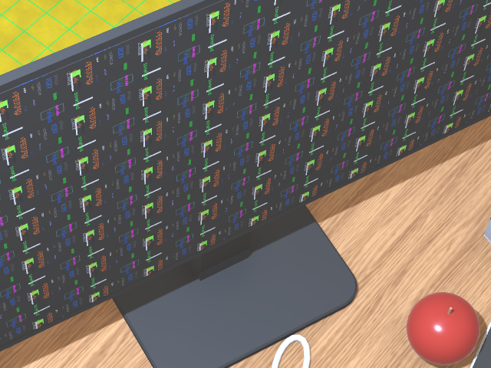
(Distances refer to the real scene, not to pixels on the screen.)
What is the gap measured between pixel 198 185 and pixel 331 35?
0.587 ft

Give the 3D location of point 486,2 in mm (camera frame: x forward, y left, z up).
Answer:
(1202, -208, 157)

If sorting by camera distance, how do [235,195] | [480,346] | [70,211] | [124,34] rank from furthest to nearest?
[480,346], [235,195], [70,211], [124,34]

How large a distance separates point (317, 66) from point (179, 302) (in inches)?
12.85

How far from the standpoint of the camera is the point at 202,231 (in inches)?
49.51

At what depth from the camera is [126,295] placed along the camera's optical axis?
53.22 inches

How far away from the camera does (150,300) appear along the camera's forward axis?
1.350 meters

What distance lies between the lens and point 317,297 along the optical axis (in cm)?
136.1

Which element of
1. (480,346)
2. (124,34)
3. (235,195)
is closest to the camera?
(124,34)

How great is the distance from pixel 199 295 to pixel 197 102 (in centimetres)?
32.6

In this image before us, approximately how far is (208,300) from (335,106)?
0.260m

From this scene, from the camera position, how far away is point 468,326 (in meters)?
1.298

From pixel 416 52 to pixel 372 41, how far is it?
71 mm

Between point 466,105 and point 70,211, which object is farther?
point 466,105

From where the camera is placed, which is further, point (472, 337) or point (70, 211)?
point (472, 337)

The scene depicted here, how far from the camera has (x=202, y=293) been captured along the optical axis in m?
1.357

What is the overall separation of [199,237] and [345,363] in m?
0.198

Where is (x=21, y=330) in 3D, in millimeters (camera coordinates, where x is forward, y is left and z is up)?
(1223, 197, -128)

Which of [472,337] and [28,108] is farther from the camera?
[472,337]

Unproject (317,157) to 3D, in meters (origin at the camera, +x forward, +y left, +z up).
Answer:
(1.264, -0.065, 0.024)

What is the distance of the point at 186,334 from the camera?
133.3 centimetres

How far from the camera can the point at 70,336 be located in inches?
52.61

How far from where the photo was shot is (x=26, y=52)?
2339mm
